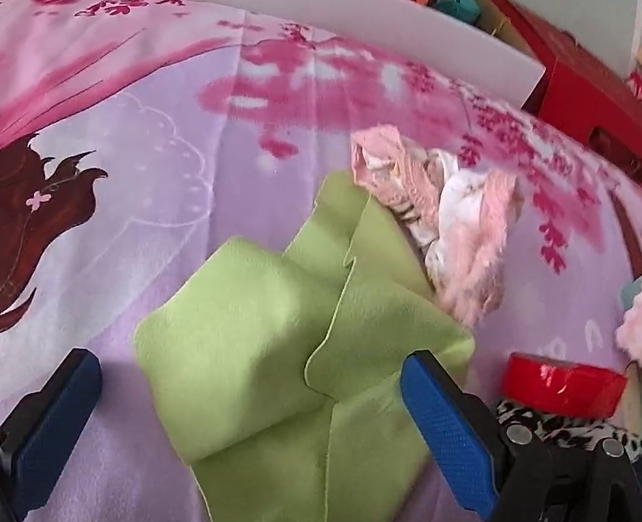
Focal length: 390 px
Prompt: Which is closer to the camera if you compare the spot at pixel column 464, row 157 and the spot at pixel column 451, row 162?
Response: the spot at pixel column 451, row 162

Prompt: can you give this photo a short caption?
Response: robot gripper over a crumpled cloth on a patterned sheet

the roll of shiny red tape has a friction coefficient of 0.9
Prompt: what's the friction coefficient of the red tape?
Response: 0.9

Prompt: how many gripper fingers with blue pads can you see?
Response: two

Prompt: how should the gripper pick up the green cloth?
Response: pinch a raised fold and lift gently

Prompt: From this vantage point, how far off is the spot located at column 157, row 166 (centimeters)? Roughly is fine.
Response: 15 cm

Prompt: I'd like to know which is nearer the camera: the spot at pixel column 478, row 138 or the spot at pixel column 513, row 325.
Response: the spot at pixel column 513, row 325

